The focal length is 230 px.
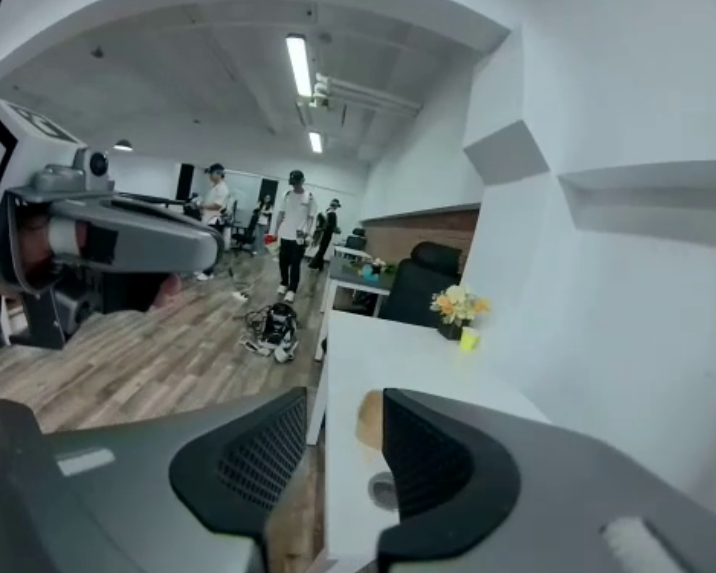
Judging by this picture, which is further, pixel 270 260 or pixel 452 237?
pixel 270 260

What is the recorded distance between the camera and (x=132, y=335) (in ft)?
4.271

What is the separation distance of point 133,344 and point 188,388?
0.645m

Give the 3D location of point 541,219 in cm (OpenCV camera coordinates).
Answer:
(63.5, -22.4, 66.8)

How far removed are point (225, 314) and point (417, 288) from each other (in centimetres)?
188.1

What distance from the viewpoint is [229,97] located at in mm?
3268

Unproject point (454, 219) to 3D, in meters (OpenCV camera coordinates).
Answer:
(0.720, -0.494, 1.618)

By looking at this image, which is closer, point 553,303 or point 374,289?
point 553,303

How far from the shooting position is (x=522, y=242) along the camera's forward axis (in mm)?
745

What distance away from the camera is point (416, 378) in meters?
0.608

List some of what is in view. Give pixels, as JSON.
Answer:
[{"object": "container", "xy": [370, 419]}]

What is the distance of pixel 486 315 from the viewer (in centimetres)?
87.9

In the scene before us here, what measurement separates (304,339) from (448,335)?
1.538 m

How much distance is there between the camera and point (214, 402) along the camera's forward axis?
1.120m

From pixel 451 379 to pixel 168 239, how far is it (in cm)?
72.0

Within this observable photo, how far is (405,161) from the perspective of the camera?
8.620 ft

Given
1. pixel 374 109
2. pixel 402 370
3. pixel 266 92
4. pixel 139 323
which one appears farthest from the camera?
pixel 266 92

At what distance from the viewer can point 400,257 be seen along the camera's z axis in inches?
104.98
